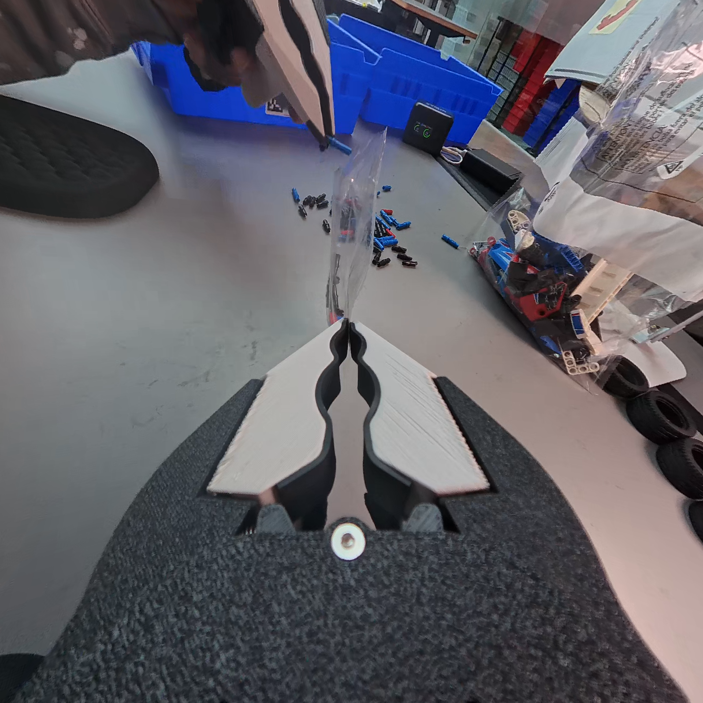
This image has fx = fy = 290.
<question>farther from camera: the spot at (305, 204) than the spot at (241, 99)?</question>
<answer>no</answer>
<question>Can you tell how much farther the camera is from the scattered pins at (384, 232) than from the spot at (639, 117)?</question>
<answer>about 155 mm</answer>
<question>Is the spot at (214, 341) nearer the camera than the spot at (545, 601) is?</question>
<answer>no</answer>
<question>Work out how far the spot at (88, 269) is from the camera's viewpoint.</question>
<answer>about 202 mm</answer>
